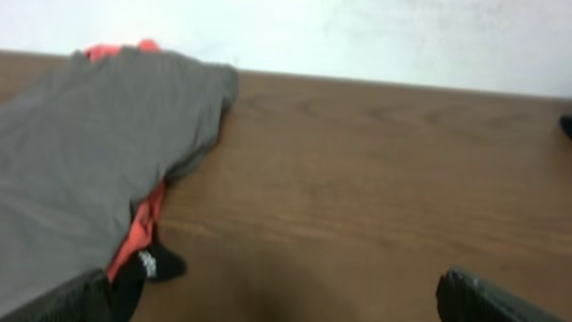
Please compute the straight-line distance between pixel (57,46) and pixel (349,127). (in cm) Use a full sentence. As the crow flies, pixel (57,46) to pixel (349,127) is 50.7cm.
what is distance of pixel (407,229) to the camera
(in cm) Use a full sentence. The estimated depth of pixel (407,229) from the camera is 38.2cm.
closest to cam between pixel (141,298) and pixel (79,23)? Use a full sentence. Pixel (141,298) and pixel (79,23) differ in depth, and the closer of them is pixel (141,298).
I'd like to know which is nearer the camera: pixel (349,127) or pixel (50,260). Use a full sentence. Of pixel (50,260) and pixel (349,127), the one nearer the lens is pixel (50,260).
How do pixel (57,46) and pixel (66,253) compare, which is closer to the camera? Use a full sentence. Looking at pixel (57,46) and pixel (66,253), what sits nearer the lens is pixel (66,253).
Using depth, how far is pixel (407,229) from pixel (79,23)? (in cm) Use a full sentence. The distance from pixel (407,229) to pixel (79,23) is 57.8cm.
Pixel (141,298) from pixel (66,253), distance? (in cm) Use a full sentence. Going straight from pixel (141,298) to pixel (66,253) covers 7.1cm.
